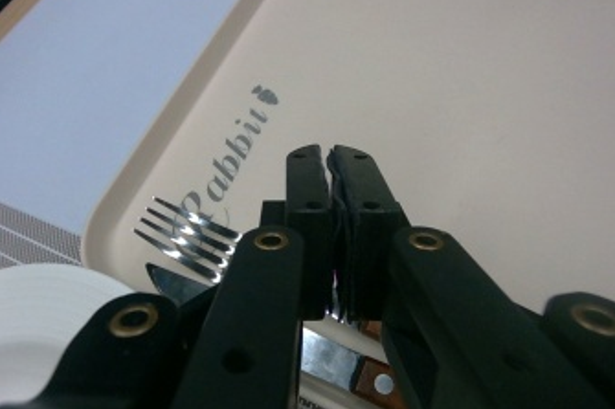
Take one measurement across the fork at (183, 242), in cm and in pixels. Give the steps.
True span ≈ 2.3 cm
Endpoints: (175, 260), (197, 215)
Span in pixels = √((197 − 175)² + (260 − 215)²) = 50 px
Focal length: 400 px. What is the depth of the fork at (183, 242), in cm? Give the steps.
Distance from the camera = focal length × true span ÷ span in pixels = 400 × 2.3 ÷ 50 = 18.4 cm
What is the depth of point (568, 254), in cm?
14.2
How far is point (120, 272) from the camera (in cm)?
18.7
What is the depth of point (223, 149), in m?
0.21
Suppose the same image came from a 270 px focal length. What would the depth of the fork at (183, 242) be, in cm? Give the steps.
Distance from the camera = focal length × true span ÷ span in pixels = 270 × 2.3 ÷ 50 = 12.4 cm
